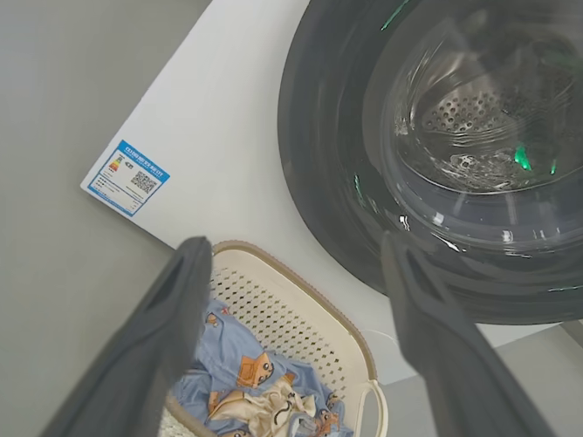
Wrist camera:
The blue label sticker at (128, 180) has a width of 6cm.
